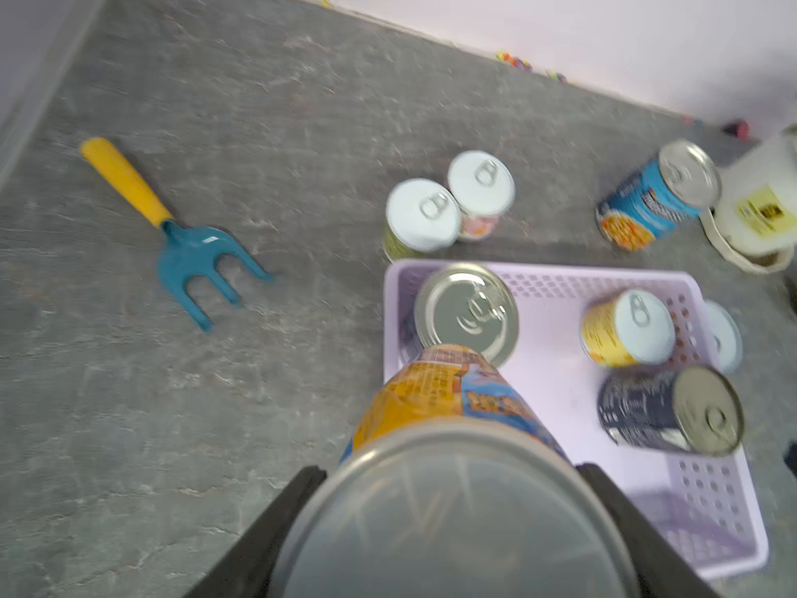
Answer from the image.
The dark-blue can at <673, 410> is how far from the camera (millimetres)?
Maybe 302 mm.

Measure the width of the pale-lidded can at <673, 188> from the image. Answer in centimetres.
roughly 7.4 cm

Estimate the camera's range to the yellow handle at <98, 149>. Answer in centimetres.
Close to 33.1 cm.

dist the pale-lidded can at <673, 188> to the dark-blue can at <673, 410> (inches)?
roughly 8.6 in

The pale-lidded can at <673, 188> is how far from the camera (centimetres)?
37.7 cm from the camera.

